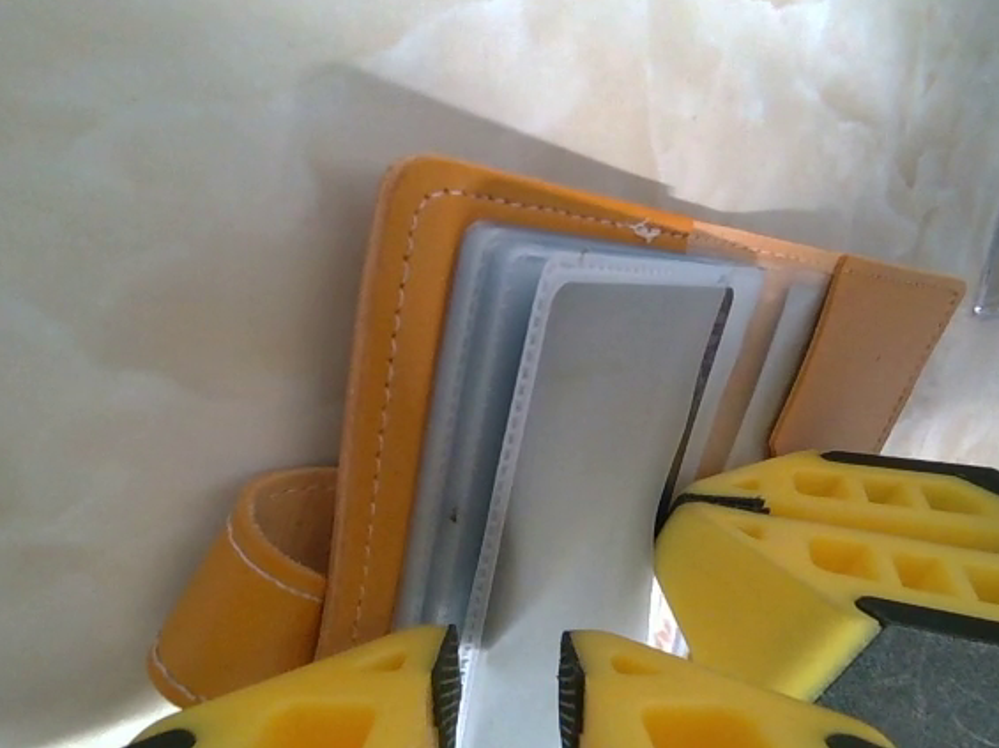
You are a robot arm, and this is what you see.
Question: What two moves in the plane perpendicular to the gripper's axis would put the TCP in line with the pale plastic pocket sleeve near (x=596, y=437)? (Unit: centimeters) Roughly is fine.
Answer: 1 cm to the right and 2 cm up

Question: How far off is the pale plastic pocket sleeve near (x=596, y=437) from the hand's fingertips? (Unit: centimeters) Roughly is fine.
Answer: 3 cm

